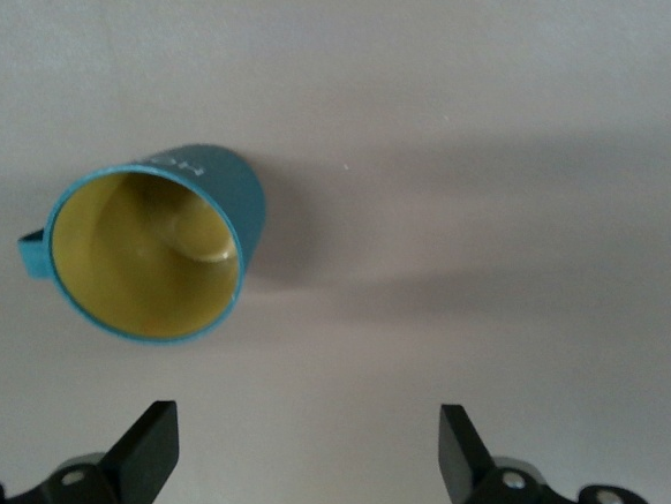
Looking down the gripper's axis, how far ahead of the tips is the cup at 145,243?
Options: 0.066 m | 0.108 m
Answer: 0.108 m
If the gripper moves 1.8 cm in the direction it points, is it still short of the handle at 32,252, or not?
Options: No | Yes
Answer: Yes
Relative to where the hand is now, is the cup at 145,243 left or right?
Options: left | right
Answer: left
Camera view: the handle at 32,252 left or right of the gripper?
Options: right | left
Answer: left
